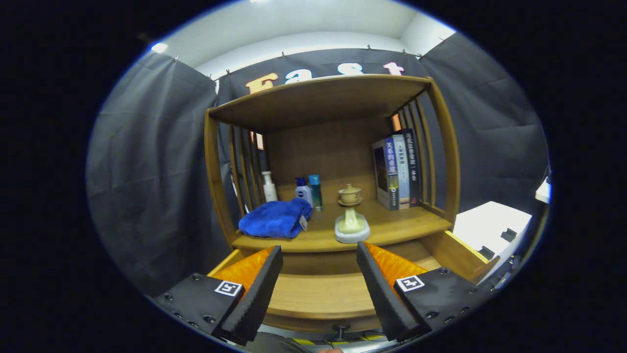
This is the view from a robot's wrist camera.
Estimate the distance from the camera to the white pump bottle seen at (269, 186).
About 23.6 in.
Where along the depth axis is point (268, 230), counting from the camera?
It's 14.5 in away.
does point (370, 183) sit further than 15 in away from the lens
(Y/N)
Y
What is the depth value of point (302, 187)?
Roughly 23.8 in.
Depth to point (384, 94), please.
Roughly 14.2 in from the viewpoint.
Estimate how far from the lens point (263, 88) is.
Somewhere near 42.9 in.
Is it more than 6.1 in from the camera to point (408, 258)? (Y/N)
Y
